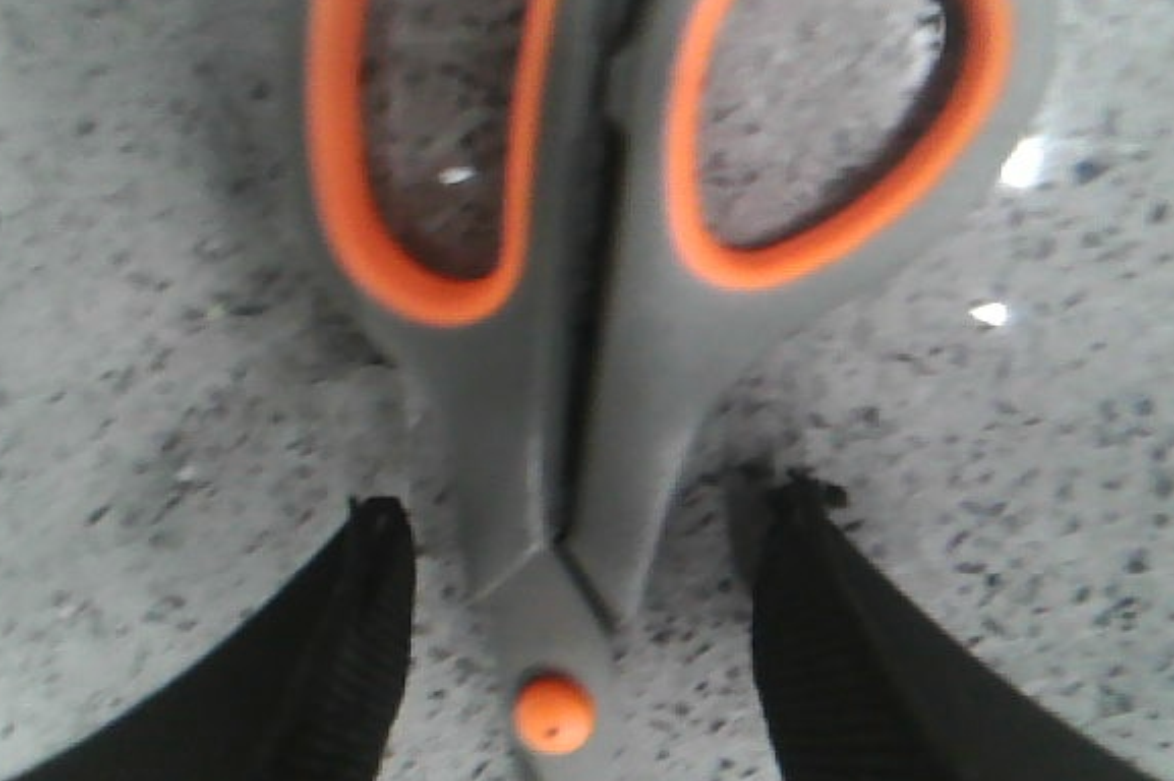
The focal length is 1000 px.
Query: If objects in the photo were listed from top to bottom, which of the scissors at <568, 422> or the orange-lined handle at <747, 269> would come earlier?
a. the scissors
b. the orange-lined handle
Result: b. the orange-lined handle
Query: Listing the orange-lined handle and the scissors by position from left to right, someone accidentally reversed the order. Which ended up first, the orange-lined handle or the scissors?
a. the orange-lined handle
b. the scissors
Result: a. the orange-lined handle
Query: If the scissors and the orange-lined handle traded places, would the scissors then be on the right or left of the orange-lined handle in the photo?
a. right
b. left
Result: a. right
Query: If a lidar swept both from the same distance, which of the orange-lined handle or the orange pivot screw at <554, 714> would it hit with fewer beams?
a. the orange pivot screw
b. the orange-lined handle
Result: a. the orange pivot screw
